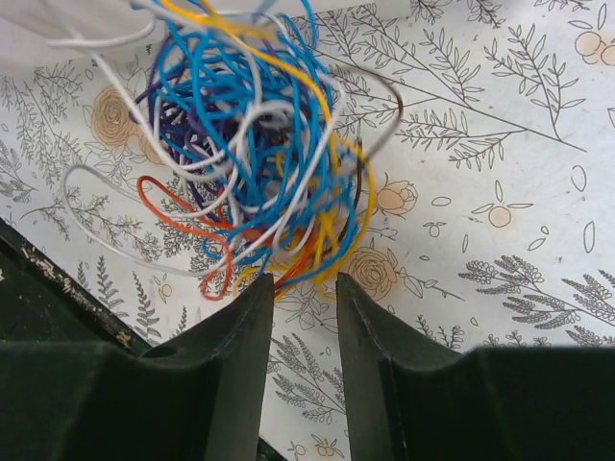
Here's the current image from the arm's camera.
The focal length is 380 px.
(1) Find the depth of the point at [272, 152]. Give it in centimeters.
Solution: 15.2 centimeters.
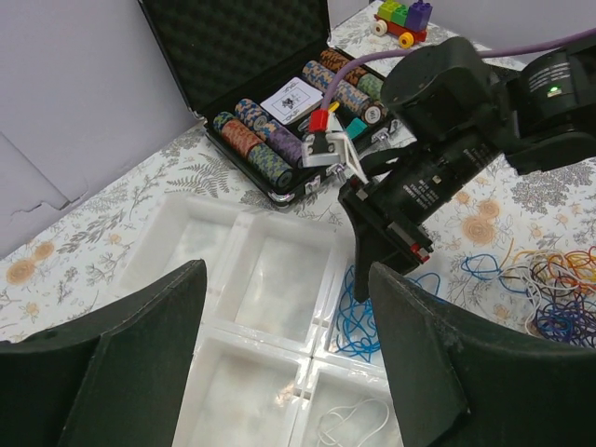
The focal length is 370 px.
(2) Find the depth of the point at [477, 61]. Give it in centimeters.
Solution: 26.7 centimeters.
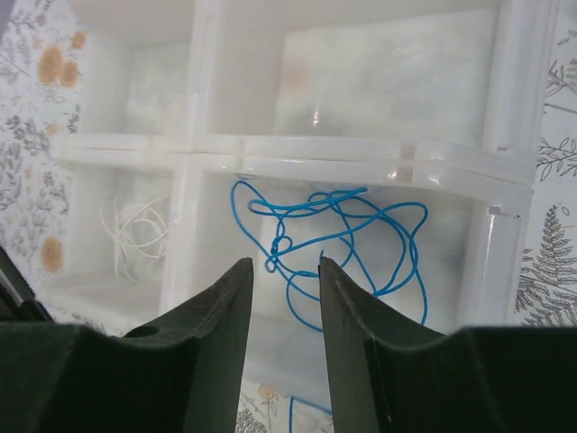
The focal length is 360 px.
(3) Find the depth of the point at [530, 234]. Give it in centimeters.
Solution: 20.2 centimeters.
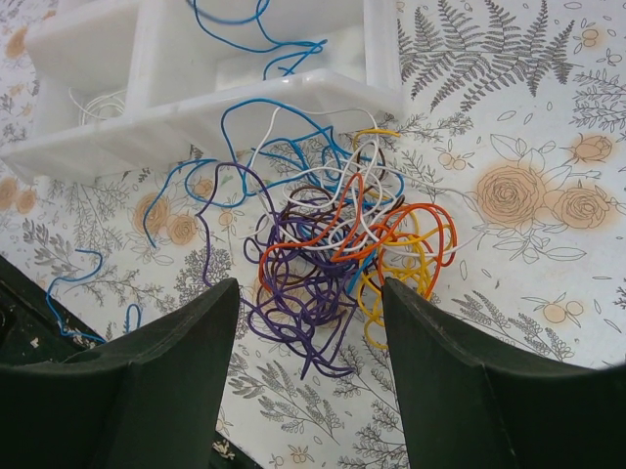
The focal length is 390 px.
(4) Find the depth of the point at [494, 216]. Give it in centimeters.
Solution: 24.7 centimeters.
